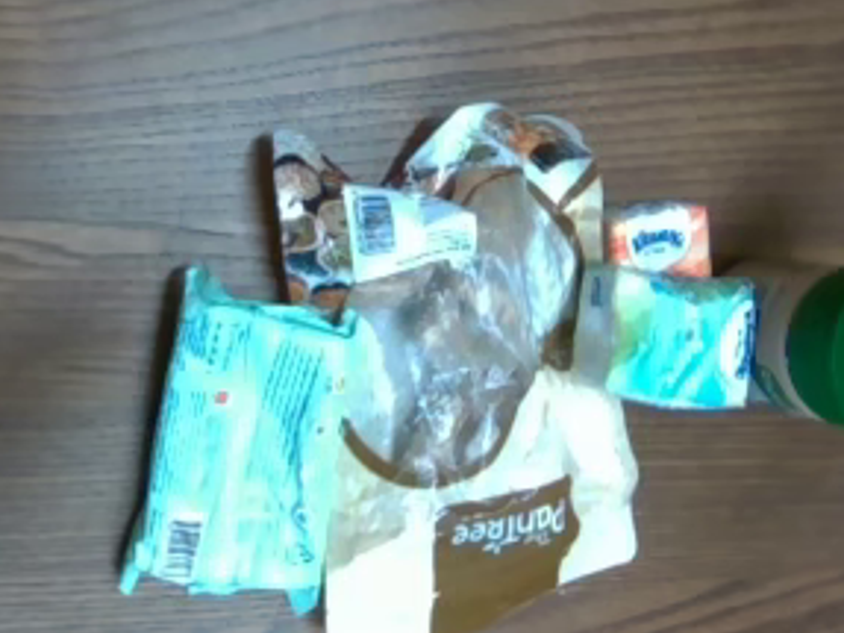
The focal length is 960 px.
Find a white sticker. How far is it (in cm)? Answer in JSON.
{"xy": [410, 234], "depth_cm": 36.5}
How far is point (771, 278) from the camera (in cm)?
41.6
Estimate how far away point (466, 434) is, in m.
0.385
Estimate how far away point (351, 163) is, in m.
0.401
